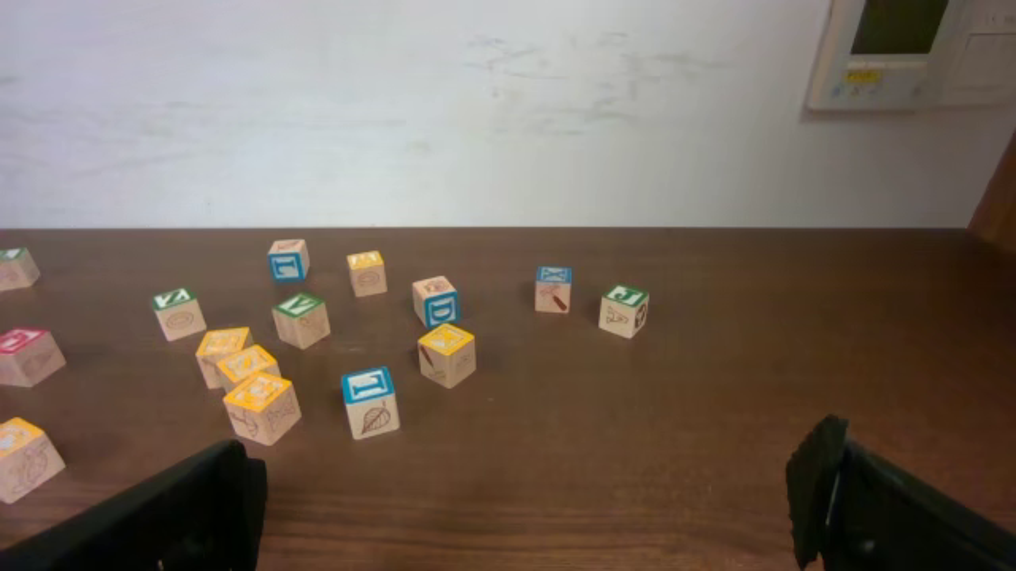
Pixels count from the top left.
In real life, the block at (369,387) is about 42 millimeters long.
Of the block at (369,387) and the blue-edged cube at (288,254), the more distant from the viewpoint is the blue-edged cube.
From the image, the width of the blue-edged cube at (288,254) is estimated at 37 millimeters.
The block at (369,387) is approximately 29 millimeters in width.
